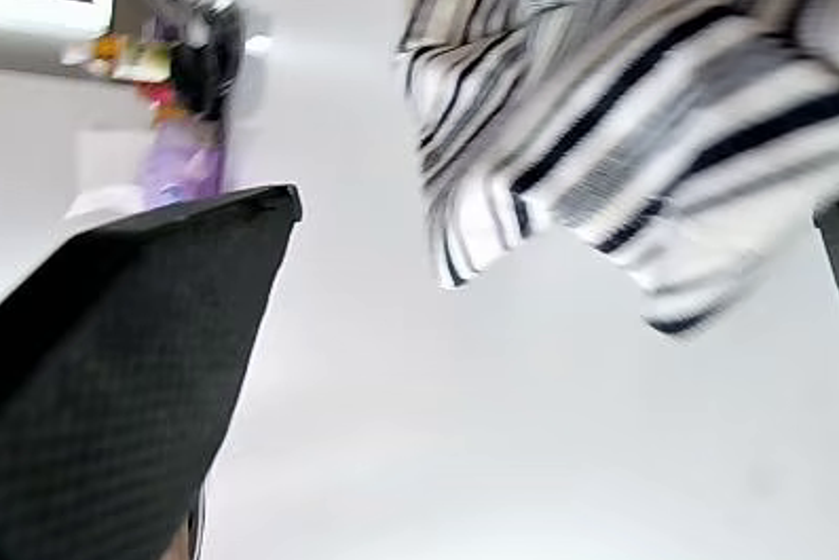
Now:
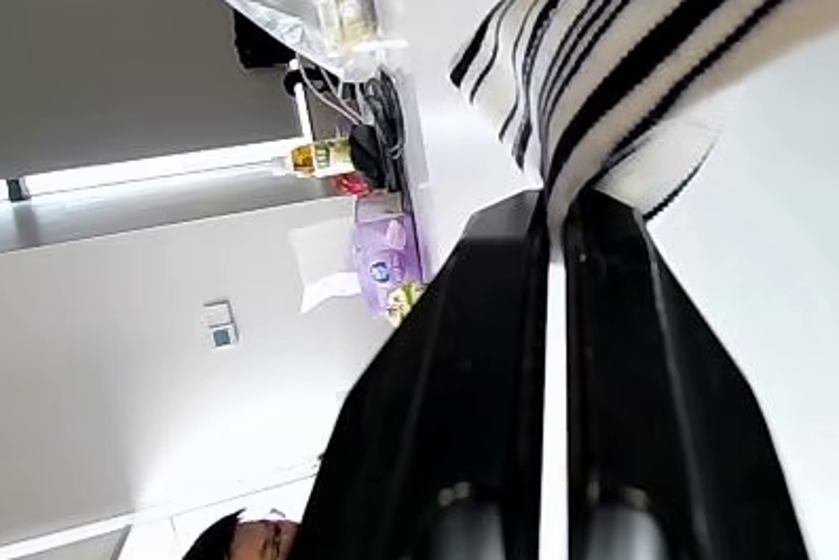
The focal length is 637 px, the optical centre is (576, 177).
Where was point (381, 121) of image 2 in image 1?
[213, 48]
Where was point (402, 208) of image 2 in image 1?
[214, 141]
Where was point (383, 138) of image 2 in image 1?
[211, 67]
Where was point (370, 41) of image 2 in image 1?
out of view
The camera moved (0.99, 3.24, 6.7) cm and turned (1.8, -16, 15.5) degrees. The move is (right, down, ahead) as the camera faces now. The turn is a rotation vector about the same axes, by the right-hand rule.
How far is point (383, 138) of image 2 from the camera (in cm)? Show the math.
In image 1: (211, 67)
Lens distortion: small
Corrected for the turn = (211, 67) rotated by (-1.8, 16, -15.5) degrees = (407, 166)
Disparity in y = 166 − 138 = 28 px
Pixels from centre = 166 − 177 = -11 px
Depth = (focal length × move down − pixels from centre × move ahead) ÷ disparity = (637 × 3.24 − (-11) × 6.7) ÷ 28 = (2063.88 − (-73.7)) ÷ 28 = 2137.58 ÷ 28 = 76.3 cm
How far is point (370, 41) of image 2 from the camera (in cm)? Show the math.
In image 1: out of view, so can't triangulate
Estimated depth ≈ 71.2 cm
